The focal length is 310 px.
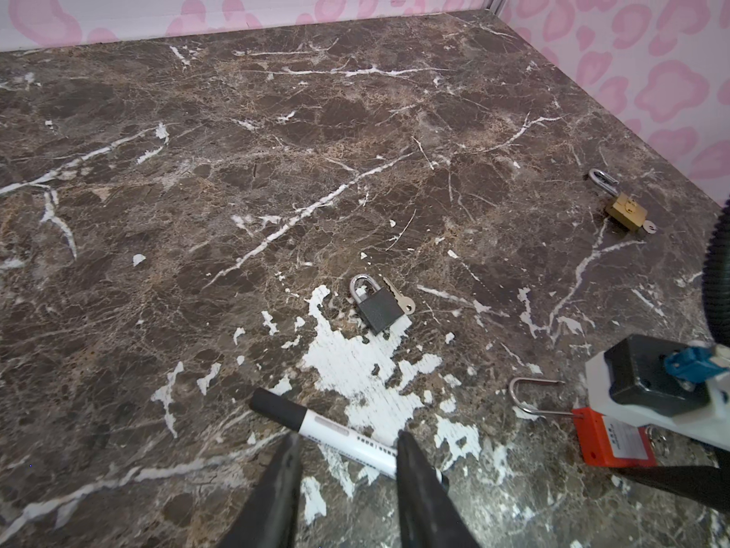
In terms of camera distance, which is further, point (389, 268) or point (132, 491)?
point (389, 268)

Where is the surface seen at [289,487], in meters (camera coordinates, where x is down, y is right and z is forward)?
(0.048, -0.019, 0.073)

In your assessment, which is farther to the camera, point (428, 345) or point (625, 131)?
point (625, 131)

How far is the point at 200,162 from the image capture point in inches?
11.66

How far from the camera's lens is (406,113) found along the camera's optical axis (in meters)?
0.417

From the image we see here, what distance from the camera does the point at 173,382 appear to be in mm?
205

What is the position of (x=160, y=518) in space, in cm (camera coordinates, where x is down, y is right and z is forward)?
(13.4, -12.0, 17.3)

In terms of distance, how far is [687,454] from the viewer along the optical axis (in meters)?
0.285

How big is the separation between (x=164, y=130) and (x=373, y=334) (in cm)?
28.6

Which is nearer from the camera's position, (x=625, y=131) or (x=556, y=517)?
(x=556, y=517)

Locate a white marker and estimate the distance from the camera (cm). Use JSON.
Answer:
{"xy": [332, 434], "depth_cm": 20.3}

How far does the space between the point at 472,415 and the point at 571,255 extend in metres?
0.228

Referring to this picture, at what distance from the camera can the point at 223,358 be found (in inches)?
8.69

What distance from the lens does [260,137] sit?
0.332 metres

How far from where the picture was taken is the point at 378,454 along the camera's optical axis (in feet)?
0.671

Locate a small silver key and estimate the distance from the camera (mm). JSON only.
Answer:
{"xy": [402, 301], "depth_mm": 281}

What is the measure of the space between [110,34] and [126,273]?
0.325 metres

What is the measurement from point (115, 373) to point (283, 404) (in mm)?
116

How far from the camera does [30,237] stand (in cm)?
22.3
